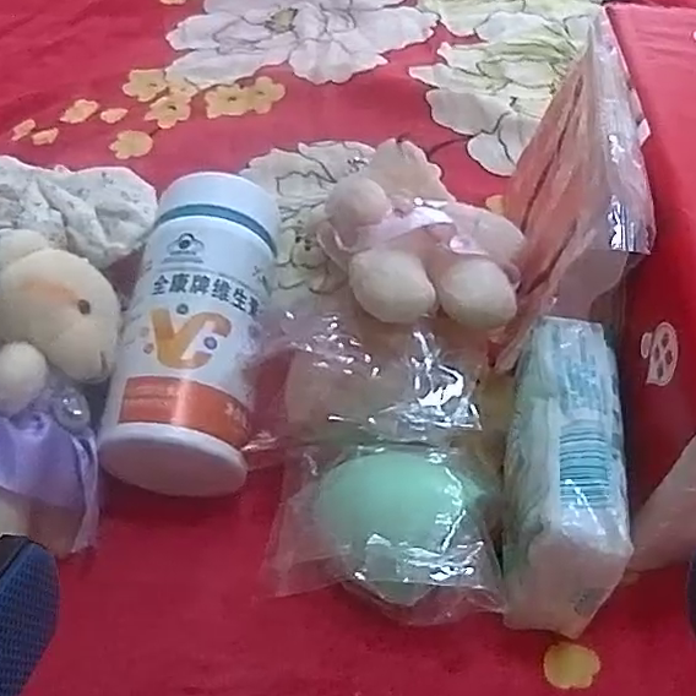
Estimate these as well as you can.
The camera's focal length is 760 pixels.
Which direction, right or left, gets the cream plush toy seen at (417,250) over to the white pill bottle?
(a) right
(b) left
b
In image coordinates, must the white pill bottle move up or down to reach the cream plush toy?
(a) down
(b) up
b
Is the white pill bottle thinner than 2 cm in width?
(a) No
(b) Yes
a
